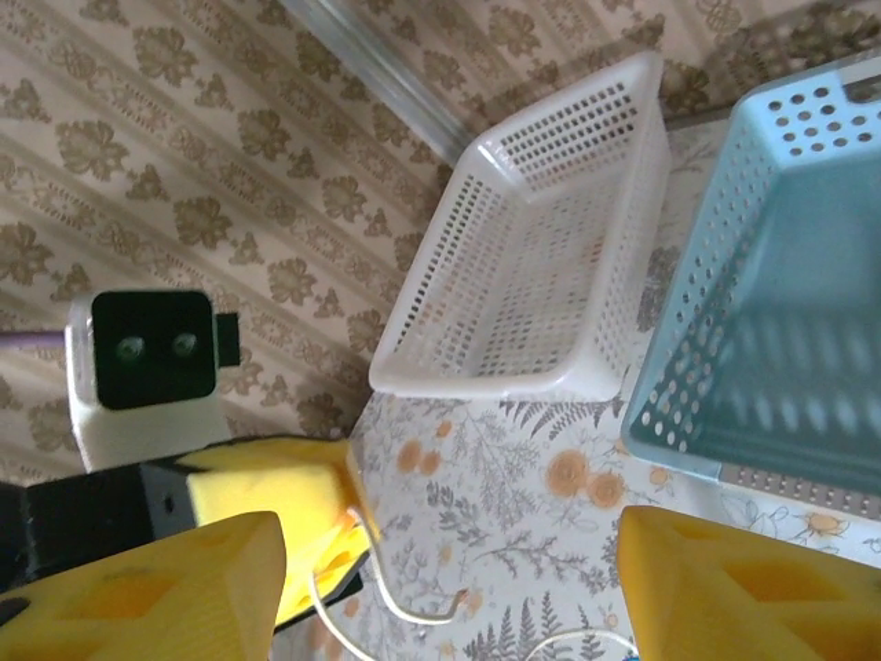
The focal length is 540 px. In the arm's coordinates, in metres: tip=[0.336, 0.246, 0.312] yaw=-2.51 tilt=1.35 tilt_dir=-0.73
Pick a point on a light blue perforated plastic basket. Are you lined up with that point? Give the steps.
Light blue perforated plastic basket: pixel (757, 395)
Going straight down, the gripper lands: below the picture
Offset right in the picture ~ 0.026 m
Offset up in the picture ~ 0.191 m
Picture right, in the arm's axes = (cos(yaw), sin(yaw)) = (cos(-2.51), sin(-2.51)) = (-0.807, -0.590)
Picture up, in the arm's axes = (-sin(yaw), cos(yaw)) = (0.590, -0.807)
Move = offset right * picture right + offset up * picture up = 0.026 * (-0.807, -0.590) + 0.191 * (0.590, -0.807) = (0.092, -0.169) m
New position = tip + move = (0.336, 0.246) + (0.092, -0.169) = (0.428, 0.077) m
Length of the move = sqrt(0.092**2 + (-0.169)**2) = 0.192 m
Lined up (within 0.02 m)? 0.192 >= 0.02, so no
